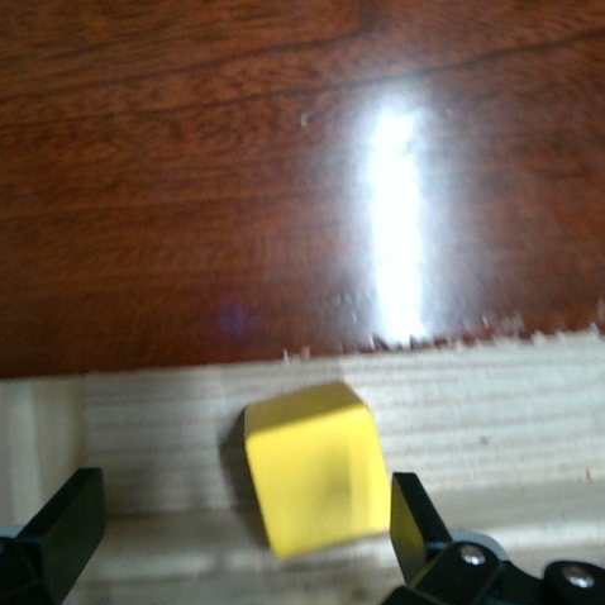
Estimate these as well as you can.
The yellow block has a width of 5 cm.
